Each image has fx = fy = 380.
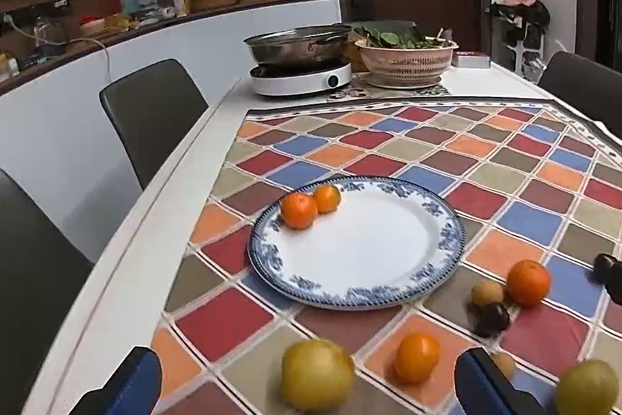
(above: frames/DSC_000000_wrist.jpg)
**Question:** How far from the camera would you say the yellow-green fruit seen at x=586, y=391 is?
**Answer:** Roughly 17.8 cm

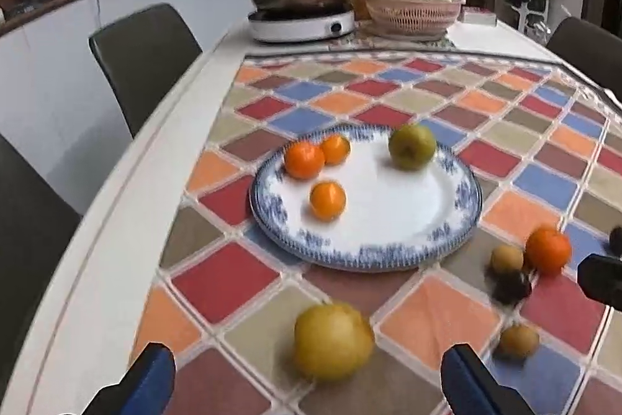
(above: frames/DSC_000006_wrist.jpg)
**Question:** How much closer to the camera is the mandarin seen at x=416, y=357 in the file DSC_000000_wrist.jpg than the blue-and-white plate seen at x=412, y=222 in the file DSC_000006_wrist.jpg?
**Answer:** 8.1 cm

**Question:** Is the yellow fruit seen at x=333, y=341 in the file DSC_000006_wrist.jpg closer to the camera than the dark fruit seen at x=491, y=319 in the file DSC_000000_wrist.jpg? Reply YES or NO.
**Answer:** YES

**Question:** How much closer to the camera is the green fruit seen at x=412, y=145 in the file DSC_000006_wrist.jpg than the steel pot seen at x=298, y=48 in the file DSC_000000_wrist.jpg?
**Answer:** 40.9 cm

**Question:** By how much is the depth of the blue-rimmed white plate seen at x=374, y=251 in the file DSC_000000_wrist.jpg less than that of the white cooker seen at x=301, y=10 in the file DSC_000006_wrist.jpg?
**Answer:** 34.4 cm

